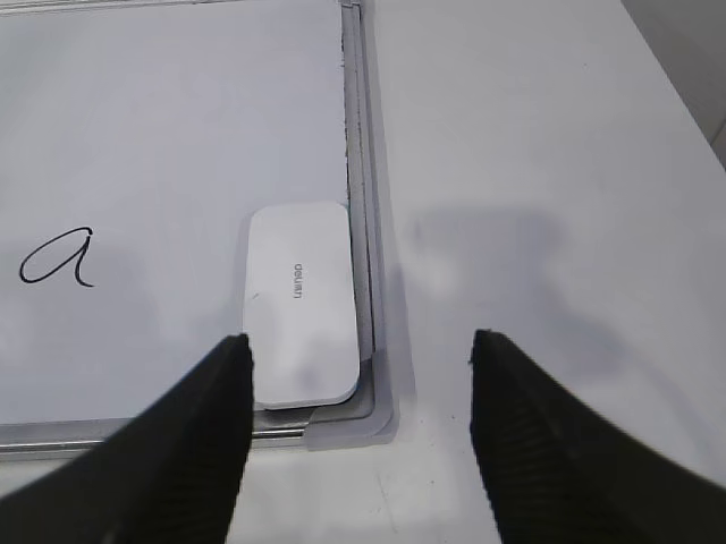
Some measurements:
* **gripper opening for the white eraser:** 60 mm.
